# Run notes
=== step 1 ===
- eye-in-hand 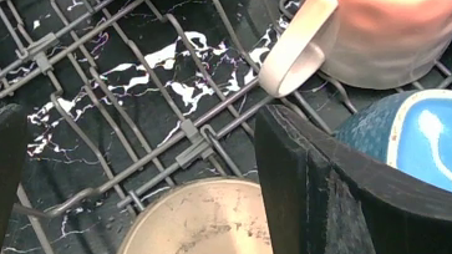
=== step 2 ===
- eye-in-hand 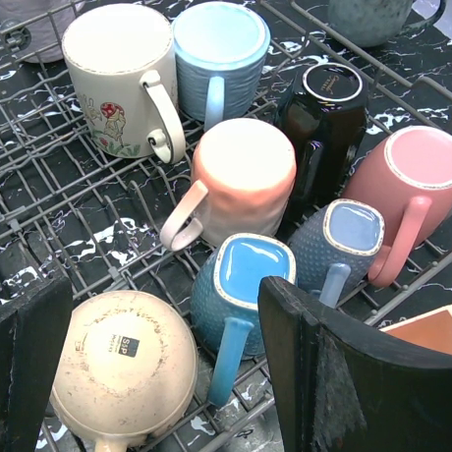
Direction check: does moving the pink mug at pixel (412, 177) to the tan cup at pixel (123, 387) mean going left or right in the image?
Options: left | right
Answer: left
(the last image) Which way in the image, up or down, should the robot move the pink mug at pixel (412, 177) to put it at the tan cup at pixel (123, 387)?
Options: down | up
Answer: down
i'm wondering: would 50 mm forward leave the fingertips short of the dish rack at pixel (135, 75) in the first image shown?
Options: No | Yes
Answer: Yes
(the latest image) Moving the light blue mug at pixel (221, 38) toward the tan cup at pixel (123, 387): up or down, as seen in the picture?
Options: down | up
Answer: down
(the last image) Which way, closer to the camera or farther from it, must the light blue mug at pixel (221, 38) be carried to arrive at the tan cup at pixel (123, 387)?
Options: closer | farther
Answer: closer
